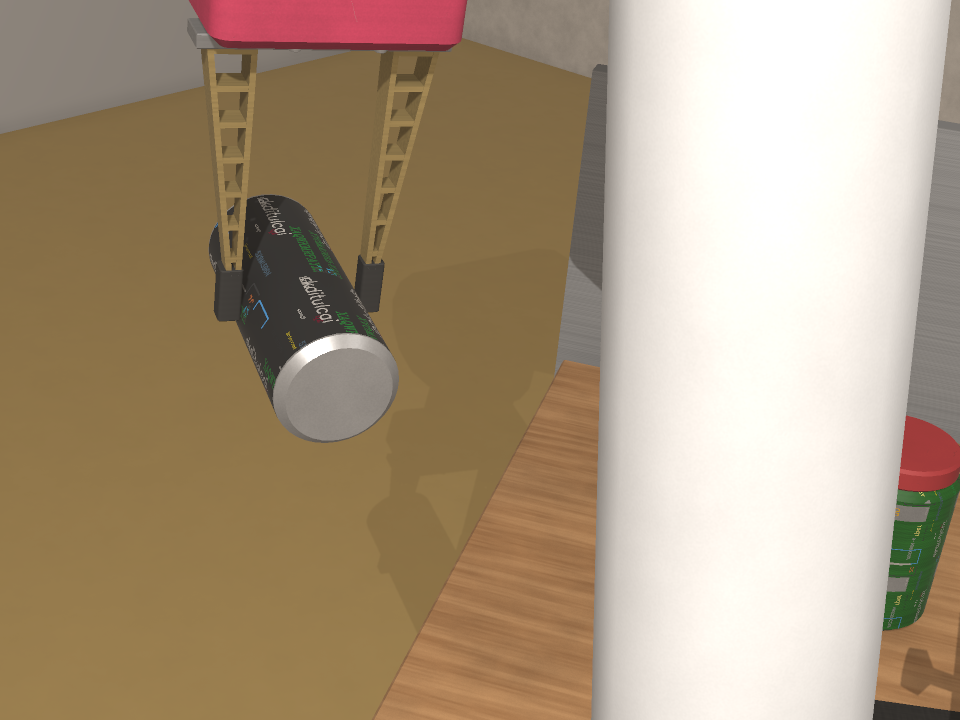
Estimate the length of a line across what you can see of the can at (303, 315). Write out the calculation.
Actual size ≈ 5.1 cm
Opposite edges: (247, 348), (352, 288)
Size in the image = √((352 - 247)² + (348 - 288)²) = 121 px
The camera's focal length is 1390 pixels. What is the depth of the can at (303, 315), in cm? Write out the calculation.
Depth = focal length · actual size / size in the image = 1390 · 5.1 / 121 = 58.6 cm
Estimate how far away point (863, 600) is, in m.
0.366
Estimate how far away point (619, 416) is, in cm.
36.3
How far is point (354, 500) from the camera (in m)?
2.167
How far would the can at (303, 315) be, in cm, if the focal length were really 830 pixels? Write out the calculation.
Depth = focal length · actual size / size in the image = 830 · 5.1 / 121 = 35.0 cm
